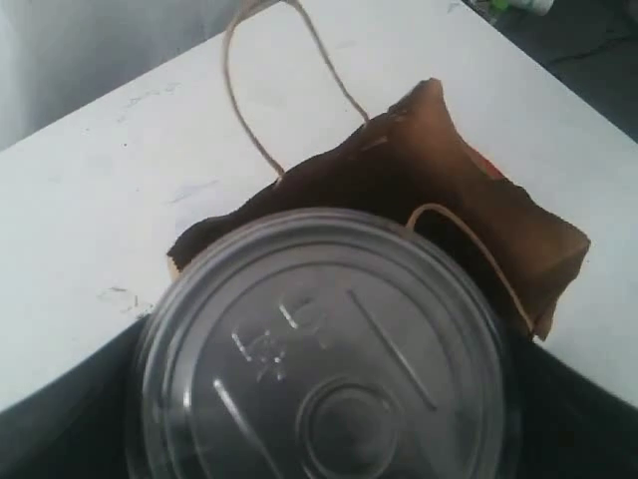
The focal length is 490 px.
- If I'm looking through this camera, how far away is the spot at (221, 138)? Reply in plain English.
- Looking through the camera, the spot at (221, 138) is about 602 mm away.
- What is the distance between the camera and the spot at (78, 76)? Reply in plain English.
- Relative to the camera, the spot at (78, 76) sits at a depth of 613 mm.
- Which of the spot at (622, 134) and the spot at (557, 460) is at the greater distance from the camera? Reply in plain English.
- Of the two, the spot at (622, 134) and the spot at (557, 460), the farther is the spot at (622, 134).
